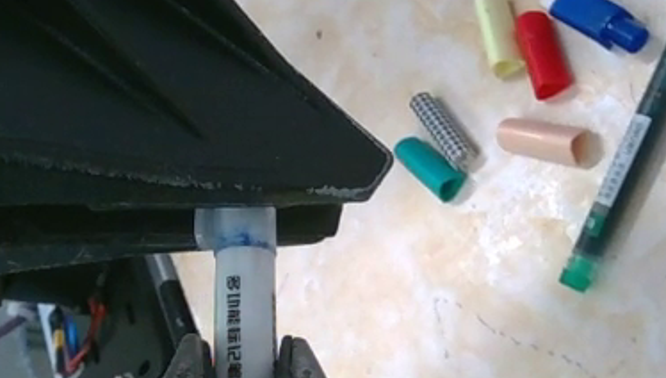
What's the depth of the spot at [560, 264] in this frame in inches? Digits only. 10.5
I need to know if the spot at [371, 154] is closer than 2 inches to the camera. no
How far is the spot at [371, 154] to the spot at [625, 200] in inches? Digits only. 5.4
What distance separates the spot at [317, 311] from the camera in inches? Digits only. 13.3
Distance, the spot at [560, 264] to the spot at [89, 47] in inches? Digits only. 7.4
